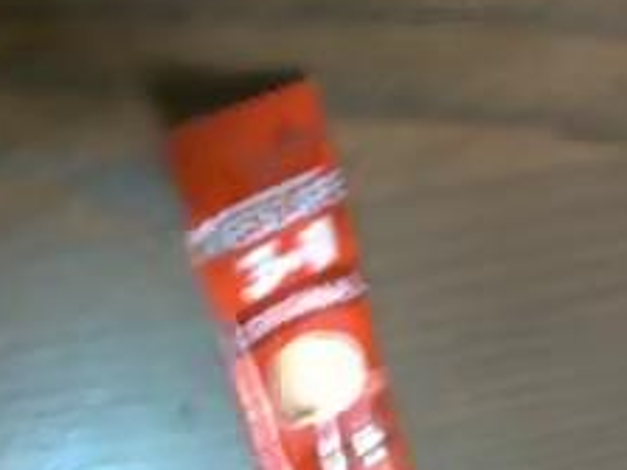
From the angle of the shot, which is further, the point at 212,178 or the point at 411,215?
the point at 411,215

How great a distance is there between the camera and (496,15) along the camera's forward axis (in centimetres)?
17.3

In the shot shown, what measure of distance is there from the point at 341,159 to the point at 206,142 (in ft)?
0.09

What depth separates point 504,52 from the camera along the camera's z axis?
175mm

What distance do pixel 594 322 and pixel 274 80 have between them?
81 millimetres

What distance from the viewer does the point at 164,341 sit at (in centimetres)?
16.6

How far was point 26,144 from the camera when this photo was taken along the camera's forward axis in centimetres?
15.4

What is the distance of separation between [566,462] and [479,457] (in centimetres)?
1.9

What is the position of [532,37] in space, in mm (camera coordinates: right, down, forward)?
(39, -36, 176)

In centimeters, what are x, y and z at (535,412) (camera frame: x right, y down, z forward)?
(4.4, 3.6, 18.9)

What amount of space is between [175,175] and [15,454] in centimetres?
5.9

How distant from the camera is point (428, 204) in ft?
0.58

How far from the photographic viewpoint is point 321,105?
0.548ft

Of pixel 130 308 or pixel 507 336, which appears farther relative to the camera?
pixel 507 336

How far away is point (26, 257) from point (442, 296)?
0.258 ft

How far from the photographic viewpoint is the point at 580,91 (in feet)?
0.59

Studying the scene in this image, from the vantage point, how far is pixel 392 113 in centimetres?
17.1

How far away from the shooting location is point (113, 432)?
16.6 centimetres

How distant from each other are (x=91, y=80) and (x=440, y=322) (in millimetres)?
80

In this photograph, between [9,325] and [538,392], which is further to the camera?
[538,392]

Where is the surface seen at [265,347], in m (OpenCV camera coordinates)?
(-0.009, 0.019, 0.157)
